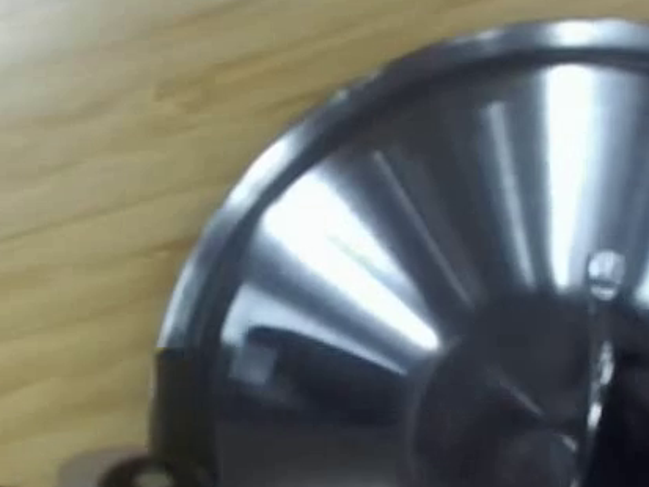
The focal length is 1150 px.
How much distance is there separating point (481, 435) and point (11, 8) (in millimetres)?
95

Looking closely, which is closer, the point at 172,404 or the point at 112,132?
the point at 172,404

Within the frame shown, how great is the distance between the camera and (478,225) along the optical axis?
171 mm

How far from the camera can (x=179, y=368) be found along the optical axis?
6.10 inches

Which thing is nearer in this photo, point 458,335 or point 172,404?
point 172,404

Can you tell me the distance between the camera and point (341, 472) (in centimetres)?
17.8

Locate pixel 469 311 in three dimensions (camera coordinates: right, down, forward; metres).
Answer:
(0.021, 0.010, 0.174)

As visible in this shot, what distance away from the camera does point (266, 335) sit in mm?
173

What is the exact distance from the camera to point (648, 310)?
0.175 metres

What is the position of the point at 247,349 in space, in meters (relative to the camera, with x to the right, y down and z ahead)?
(-0.012, 0.016, 0.173)

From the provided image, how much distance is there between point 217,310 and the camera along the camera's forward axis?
17.2 cm

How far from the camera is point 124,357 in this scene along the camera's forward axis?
17.7cm

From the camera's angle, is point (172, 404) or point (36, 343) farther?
point (36, 343)

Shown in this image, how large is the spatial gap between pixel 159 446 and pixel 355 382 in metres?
0.047

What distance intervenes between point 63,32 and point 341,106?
4.2 centimetres

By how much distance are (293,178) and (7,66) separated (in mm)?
45

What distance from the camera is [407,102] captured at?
0.167 metres

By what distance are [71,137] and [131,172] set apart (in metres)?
0.010

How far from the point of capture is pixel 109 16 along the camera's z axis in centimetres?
16.7

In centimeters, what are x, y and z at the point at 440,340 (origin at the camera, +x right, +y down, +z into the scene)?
(1.7, 1.4, 17.4)
